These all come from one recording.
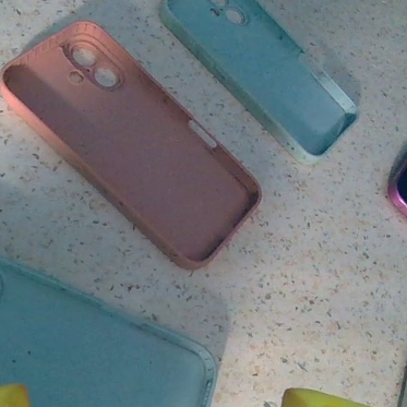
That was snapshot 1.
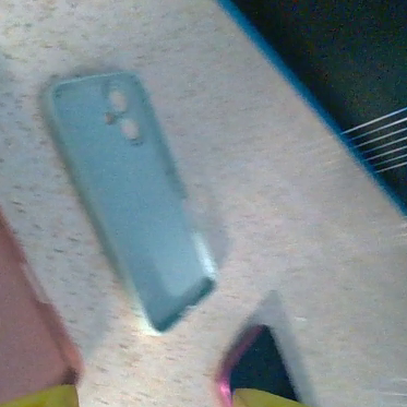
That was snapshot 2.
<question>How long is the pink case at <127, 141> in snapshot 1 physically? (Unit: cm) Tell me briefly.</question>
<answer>The longest measurement of the pink case at <127, 141> in snapshot 1 is around 15.2 cm.</answer>
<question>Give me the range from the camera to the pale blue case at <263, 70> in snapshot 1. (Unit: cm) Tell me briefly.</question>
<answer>The pale blue case at <263, 70> in snapshot 1 appears at a camera distance of 29.6 cm.</answer>
